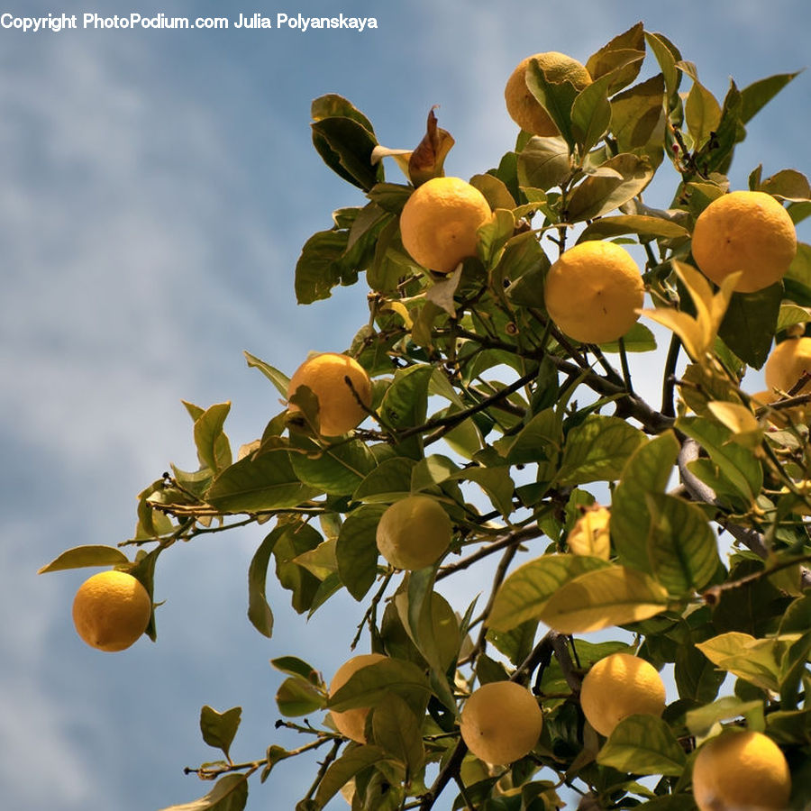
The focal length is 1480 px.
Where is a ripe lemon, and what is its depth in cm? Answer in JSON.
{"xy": [744, 240], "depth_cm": 99.9}
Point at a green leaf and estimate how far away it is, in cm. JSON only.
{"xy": [604, 600], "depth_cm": 79.0}
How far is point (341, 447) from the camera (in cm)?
108.0
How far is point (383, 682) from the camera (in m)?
1.05
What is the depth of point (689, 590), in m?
0.82
